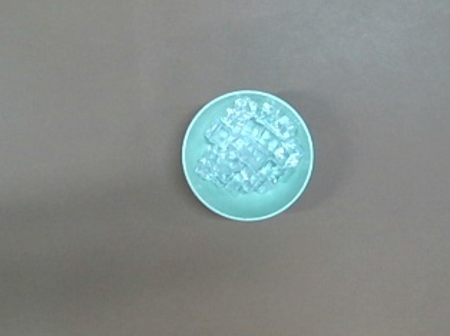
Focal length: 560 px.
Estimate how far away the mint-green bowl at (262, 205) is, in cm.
57.7
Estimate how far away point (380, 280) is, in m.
0.65
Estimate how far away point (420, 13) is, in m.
0.59
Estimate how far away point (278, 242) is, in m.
0.64
